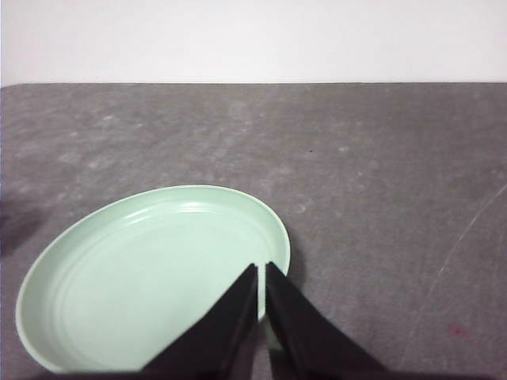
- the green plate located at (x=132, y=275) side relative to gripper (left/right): Left
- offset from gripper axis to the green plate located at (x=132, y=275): Left by 10 cm, down by 10 cm
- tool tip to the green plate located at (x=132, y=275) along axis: 14 cm
